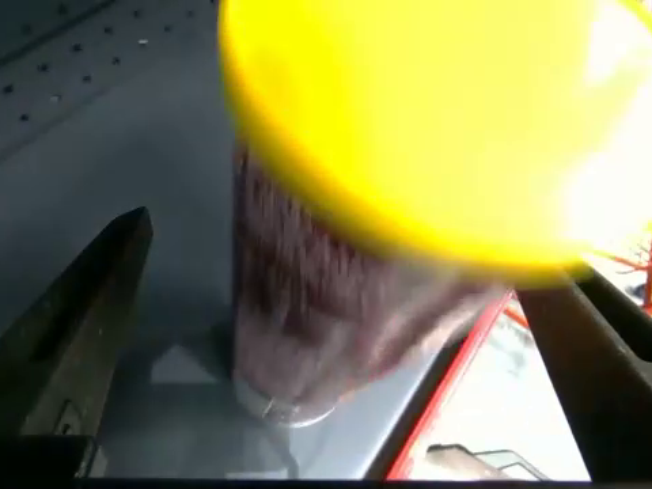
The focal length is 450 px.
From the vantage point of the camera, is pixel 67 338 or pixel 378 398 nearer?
pixel 67 338

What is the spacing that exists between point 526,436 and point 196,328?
1.014 m

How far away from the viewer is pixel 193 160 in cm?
28.8

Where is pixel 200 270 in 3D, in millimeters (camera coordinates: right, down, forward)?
(-73, 15, 254)

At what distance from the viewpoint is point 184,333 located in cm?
23.6

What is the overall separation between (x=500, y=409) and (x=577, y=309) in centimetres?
106.8

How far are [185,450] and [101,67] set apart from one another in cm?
23.7

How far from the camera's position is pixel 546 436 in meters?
1.052

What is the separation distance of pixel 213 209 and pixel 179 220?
0.071ft

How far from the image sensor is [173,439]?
8.29 inches

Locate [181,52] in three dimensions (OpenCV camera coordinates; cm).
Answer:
(-10.8, -14.2, 32.8)

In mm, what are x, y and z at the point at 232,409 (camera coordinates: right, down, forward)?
(-48, 83, 223)

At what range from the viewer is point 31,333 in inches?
3.05

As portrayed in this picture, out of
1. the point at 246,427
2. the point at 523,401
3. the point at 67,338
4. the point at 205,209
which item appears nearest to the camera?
the point at 67,338

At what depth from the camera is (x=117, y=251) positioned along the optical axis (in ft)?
0.328

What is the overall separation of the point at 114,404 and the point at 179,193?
0.127m

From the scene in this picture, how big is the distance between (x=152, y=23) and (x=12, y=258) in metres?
0.178

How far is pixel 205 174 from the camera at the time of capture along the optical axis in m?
0.285

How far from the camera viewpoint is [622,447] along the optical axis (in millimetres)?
85

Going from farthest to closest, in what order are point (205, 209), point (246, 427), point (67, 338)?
point (205, 209), point (246, 427), point (67, 338)

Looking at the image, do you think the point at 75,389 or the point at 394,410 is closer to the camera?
the point at 75,389

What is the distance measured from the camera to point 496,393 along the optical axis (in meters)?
1.065

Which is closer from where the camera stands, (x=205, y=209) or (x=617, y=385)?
(x=617, y=385)
